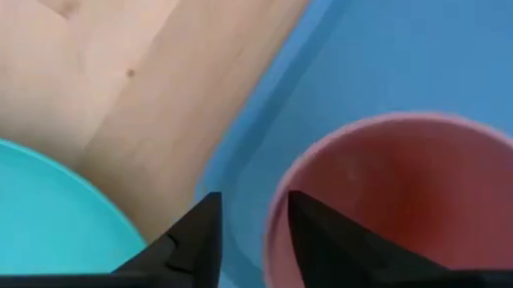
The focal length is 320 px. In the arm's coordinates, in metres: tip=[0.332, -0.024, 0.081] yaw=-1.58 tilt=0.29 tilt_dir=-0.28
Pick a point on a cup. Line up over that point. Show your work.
Cup: pixel (400, 211)
Where the gripper would land: (230, 171)
Error right in the image ≈ 0.071 m
Error up in the image ≈ -0.012 m
Image right, in the arm's axes = (cos(yaw), sin(yaw)) = (cos(-1.58), sin(-1.58)) = (-0.009, -1.000)
Image up, in the arm's axes = (-sin(yaw), cos(yaw)) = (1.000, -0.009)
Move = error right × image right + error up × image up = 0.071 × (-0.009, -1.000) + (-0.012) × (1.000, -0.009) = (-0.013, -0.071) m
Target = tip + move = (0.332, -0.024) + (-0.013, -0.071) = (0.319, -0.095) m
Length of the move = √((-0.013)² + (-0.071)²) = 0.072 m
Lined up already (within 0.02 m)? 0.072 ≥ 0.02, so no
